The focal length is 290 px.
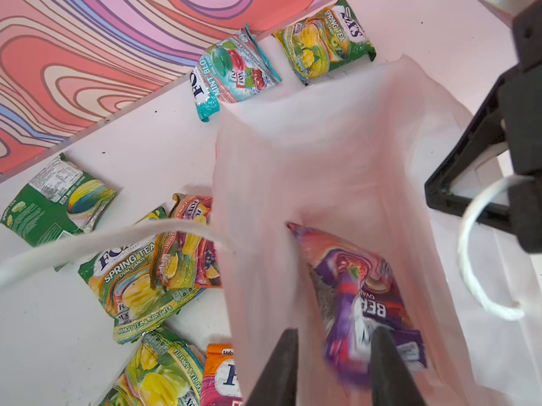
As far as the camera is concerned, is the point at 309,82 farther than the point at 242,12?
No

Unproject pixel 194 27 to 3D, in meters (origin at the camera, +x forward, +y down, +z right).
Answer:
(0.547, -0.301, -0.133)

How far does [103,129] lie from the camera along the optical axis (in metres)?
0.601

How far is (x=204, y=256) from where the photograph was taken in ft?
1.343

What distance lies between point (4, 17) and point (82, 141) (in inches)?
7.65

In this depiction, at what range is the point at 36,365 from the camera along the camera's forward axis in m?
0.490

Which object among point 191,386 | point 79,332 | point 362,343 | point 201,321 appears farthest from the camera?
point 79,332

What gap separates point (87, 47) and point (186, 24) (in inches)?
6.23

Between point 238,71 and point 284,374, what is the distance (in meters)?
0.500

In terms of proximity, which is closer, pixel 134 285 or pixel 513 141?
pixel 513 141

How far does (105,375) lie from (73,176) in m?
0.297

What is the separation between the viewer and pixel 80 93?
0.585 meters

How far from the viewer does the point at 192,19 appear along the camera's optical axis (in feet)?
1.756

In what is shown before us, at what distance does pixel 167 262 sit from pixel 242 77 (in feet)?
0.985

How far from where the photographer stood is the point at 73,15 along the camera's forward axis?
1.599 ft

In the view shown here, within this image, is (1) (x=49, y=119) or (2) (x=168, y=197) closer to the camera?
(2) (x=168, y=197)

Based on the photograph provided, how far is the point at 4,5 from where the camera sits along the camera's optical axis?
1.502ft

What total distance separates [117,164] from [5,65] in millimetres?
194

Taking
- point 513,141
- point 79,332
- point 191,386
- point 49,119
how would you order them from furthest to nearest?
point 49,119 > point 79,332 > point 191,386 > point 513,141

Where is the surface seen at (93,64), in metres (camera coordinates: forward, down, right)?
(0.551, -0.224, -0.293)

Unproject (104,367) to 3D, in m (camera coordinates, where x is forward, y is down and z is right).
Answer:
(0.455, 0.205, -0.214)

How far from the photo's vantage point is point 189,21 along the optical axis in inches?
21.08

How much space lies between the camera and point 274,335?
16.6 cm
